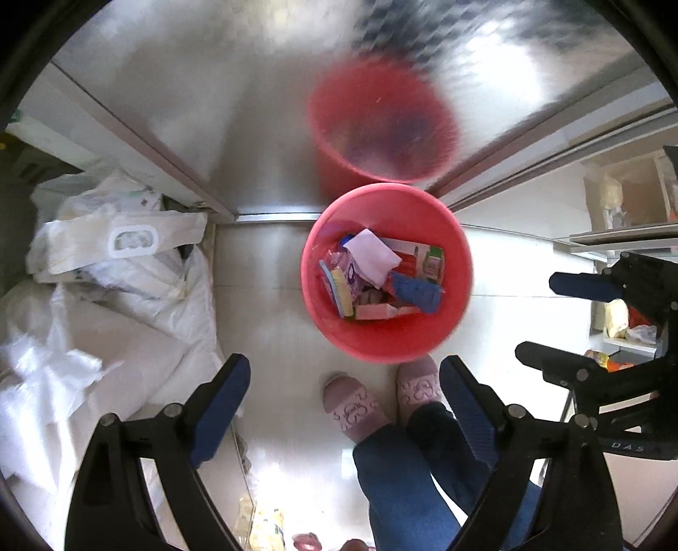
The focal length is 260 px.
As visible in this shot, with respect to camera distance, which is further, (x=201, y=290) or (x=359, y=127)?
(x=201, y=290)

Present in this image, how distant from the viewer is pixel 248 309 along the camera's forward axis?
0.52 metres

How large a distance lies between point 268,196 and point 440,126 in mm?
273

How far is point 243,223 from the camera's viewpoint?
0.51 m

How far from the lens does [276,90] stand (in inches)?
5.25

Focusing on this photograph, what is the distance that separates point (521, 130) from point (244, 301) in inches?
21.30

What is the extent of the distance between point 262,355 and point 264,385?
0.07 metres

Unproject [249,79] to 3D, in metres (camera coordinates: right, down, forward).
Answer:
(-0.058, -0.128, 0.118)

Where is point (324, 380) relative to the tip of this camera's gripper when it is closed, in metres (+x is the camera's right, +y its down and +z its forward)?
(-0.037, 0.172, 0.411)

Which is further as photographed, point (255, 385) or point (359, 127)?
point (255, 385)

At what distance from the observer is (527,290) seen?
0.60 meters

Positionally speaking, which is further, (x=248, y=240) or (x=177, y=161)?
(x=248, y=240)

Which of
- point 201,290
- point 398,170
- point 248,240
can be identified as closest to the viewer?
point 398,170

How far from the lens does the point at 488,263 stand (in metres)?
0.57

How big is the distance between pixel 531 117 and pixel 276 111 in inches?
7.73

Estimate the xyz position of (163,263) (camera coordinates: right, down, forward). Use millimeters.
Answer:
(-271, -33, 328)

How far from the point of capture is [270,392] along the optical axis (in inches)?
20.75

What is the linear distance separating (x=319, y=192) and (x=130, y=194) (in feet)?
0.86

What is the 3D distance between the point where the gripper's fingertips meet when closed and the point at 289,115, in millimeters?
174

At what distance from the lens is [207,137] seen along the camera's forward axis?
0.18 metres

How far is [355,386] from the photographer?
0.51m

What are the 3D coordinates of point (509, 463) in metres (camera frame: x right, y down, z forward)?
(0.044, 0.047, 0.045)

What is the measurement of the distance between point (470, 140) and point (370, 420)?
1.637 feet

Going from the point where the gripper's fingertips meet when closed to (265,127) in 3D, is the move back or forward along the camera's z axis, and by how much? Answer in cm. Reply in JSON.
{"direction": "forward", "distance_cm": 5.0}

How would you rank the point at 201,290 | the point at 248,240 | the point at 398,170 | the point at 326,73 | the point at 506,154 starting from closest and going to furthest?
the point at 326,73, the point at 506,154, the point at 398,170, the point at 201,290, the point at 248,240

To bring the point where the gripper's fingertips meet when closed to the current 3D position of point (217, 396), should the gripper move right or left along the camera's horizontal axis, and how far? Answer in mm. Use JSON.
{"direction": "left", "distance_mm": 44}

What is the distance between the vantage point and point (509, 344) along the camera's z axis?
0.60m
